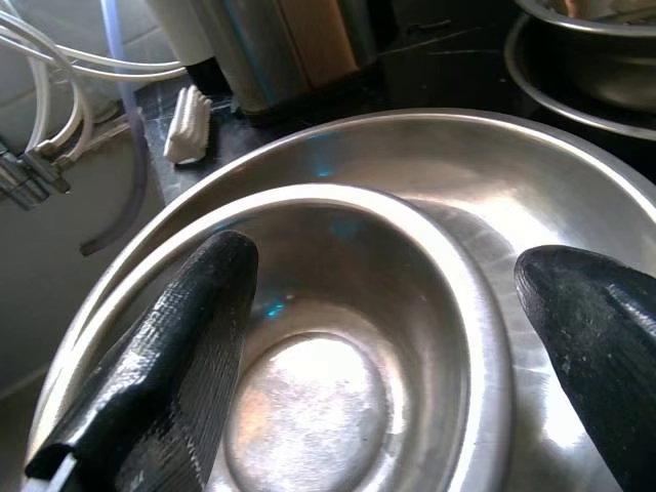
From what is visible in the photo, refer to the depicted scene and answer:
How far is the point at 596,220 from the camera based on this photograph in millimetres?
124

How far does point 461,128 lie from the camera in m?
0.154

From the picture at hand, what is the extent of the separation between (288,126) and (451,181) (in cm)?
15.4

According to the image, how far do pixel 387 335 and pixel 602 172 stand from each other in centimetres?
8.0

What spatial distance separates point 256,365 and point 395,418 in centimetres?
5.2

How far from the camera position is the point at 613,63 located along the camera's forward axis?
15.7 centimetres

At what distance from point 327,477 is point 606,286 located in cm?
8.7

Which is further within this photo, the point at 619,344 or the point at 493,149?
the point at 493,149

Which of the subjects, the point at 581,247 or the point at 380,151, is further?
the point at 380,151

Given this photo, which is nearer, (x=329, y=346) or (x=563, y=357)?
(x=563, y=357)

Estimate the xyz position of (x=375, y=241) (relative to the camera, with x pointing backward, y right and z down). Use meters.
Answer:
(-0.129, 0.015, 0.000)

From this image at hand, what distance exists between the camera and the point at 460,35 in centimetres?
29.9

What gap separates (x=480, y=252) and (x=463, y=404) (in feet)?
0.244

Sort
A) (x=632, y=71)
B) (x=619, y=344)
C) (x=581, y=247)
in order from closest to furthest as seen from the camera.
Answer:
(x=619, y=344) < (x=581, y=247) < (x=632, y=71)

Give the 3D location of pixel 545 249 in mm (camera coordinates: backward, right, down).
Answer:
(-91, 49, 2)

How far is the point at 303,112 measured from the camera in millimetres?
291

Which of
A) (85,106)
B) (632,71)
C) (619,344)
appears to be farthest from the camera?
(85,106)

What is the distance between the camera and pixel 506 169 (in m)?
0.147

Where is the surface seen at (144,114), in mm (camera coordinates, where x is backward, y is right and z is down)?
(-412, -188, -128)

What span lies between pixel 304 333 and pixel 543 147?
0.334 feet

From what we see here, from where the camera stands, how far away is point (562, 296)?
0.080 meters

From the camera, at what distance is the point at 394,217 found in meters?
0.121

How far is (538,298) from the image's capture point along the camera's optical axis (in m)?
0.087
